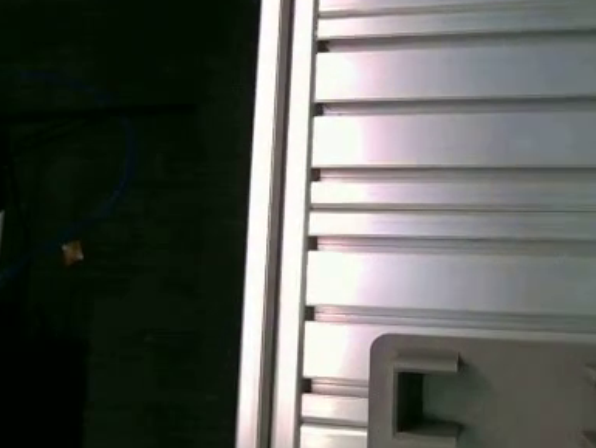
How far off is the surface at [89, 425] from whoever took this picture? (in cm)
132.4 cm, roughly.
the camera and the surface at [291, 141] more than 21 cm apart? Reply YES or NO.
YES
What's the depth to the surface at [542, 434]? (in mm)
Its depth is about 327 mm.
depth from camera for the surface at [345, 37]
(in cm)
34.1 cm or so.
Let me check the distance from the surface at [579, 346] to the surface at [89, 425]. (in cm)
About 121.1 cm.
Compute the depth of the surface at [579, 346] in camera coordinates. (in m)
Around 0.321 m.
